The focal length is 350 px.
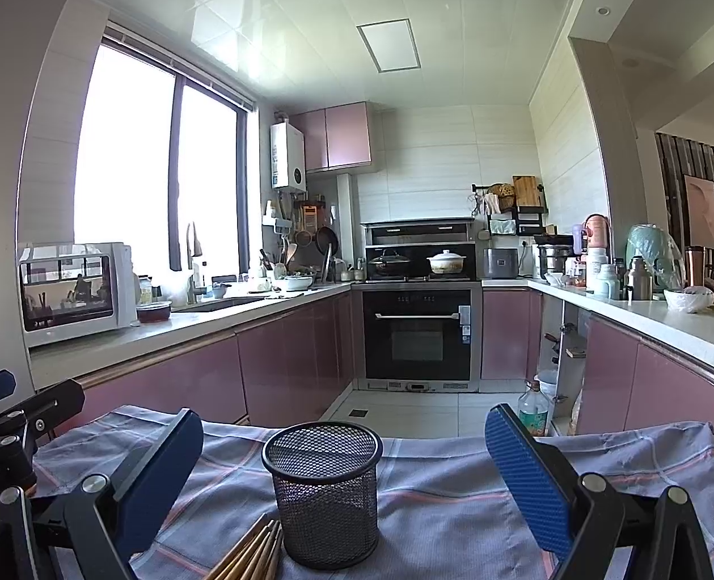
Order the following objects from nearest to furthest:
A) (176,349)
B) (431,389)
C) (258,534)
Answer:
(258,534)
(176,349)
(431,389)

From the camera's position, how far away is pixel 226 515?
25.8cm

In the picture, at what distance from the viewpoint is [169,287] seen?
1445 millimetres

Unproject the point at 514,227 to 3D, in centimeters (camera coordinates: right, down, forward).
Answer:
(124.2, -50.8, 253.5)

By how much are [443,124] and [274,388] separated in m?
2.48

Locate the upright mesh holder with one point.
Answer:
(324, 491)

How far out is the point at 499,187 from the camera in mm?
2545

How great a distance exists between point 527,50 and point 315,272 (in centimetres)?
221.8

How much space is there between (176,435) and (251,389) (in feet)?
3.92

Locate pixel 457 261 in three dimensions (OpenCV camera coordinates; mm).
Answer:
(713, -207, 2405)

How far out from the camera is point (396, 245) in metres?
2.70

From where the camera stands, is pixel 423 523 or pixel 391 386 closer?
pixel 423 523

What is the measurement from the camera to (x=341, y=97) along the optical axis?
2.48 meters

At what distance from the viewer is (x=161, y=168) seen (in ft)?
5.22

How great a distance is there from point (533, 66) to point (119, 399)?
2763mm

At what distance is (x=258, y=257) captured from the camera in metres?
2.35

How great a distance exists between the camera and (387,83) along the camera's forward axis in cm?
227.5

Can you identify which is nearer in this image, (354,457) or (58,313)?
(354,457)
